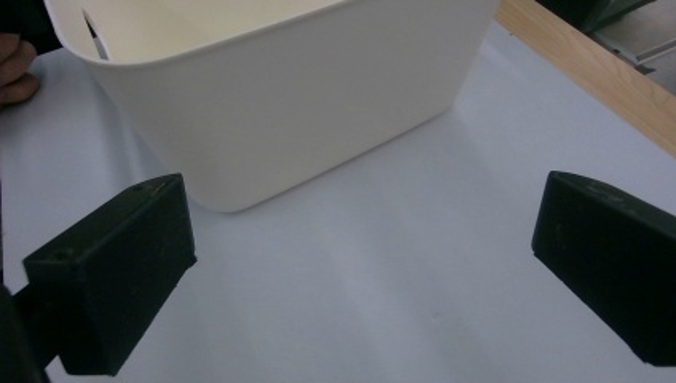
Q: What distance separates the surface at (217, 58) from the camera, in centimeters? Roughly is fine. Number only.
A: 14
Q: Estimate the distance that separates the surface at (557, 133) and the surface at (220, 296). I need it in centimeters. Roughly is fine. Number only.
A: 30
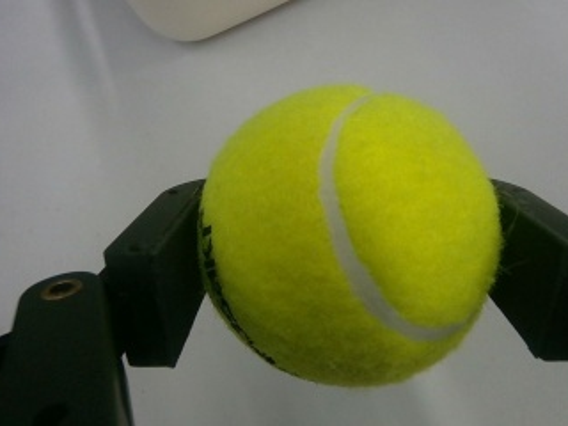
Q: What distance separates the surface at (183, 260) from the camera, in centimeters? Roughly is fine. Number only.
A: 8
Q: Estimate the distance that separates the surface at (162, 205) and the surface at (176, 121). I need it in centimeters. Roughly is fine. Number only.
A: 15
